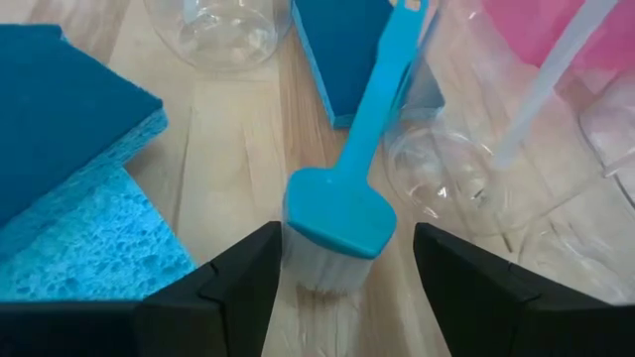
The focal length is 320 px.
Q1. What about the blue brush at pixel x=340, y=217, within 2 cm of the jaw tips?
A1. Yes.

